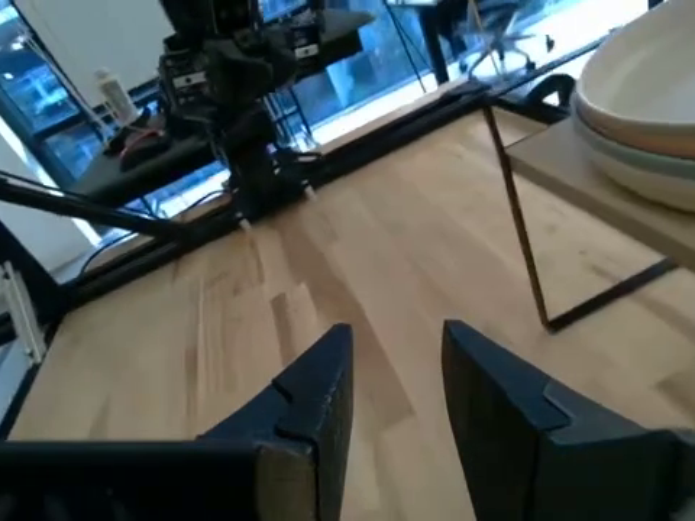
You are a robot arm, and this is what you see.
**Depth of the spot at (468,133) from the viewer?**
67.1 cm

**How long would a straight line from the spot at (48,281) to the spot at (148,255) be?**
14.2 cm

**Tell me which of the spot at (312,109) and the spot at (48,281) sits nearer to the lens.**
the spot at (48,281)

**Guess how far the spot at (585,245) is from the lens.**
40.3 cm

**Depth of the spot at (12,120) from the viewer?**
321.4 cm

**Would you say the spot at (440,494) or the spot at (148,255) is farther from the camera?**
the spot at (148,255)

